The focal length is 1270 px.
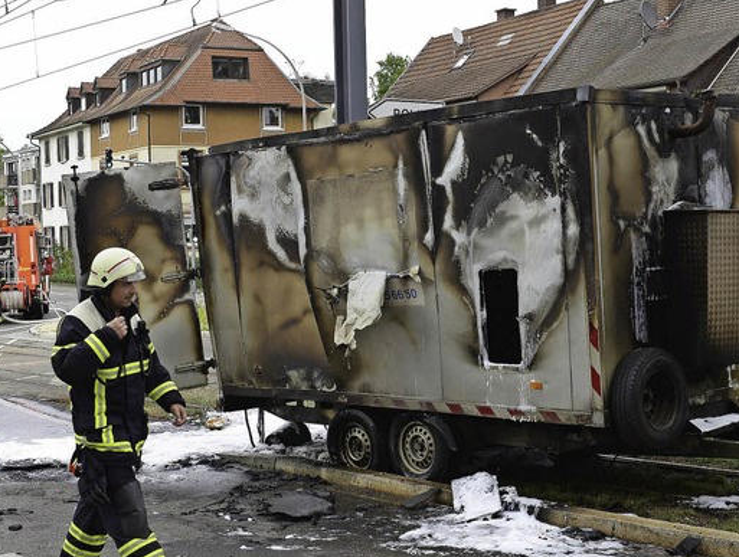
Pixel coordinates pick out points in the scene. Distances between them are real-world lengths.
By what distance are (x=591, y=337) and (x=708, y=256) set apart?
3.26ft

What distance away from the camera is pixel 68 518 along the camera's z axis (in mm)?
8679

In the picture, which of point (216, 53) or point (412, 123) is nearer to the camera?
point (412, 123)

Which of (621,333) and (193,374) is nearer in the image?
(621,333)

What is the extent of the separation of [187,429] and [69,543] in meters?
5.96

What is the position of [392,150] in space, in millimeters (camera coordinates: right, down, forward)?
(163, -906, 8994)

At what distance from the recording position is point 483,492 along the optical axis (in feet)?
27.5

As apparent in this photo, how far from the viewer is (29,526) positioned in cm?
846

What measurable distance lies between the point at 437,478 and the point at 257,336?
209 cm

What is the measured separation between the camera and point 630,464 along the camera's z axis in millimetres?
9934

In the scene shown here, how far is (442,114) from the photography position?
342 inches

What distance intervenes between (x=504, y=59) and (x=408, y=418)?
121 feet

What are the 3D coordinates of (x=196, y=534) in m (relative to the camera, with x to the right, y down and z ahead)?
(-1.11, 1.64, 8.11)

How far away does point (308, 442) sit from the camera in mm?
11140

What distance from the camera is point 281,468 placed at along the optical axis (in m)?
10.2

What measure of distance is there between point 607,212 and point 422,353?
70.5 inches

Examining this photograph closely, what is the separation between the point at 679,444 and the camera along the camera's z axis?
8.54 m

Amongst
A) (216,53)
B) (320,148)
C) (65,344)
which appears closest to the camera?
(65,344)

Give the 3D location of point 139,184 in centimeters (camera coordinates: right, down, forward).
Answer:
(-191, -77, 1049)

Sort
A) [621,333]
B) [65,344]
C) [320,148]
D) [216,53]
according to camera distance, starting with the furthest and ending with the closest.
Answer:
1. [216,53]
2. [320,148]
3. [621,333]
4. [65,344]

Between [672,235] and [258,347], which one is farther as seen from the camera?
[258,347]

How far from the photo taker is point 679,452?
28.1 feet

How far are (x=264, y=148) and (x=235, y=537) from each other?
332 centimetres
